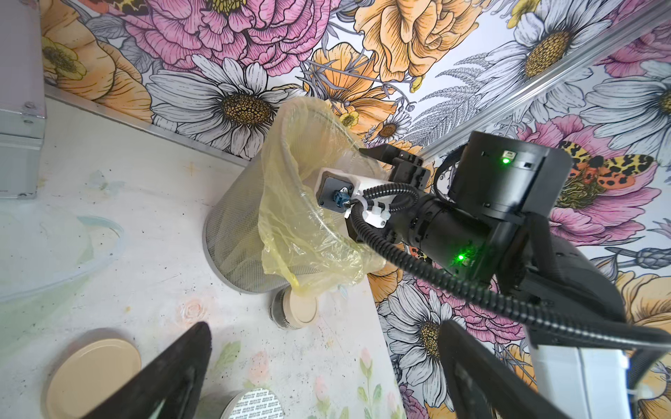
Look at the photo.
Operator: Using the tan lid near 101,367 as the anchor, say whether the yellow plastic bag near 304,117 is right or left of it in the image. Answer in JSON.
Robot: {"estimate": "right"}
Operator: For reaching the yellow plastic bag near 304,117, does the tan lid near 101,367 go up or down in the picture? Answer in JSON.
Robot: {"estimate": "up"}
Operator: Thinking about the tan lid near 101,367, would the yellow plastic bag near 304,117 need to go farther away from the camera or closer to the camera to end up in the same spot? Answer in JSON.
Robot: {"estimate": "closer"}
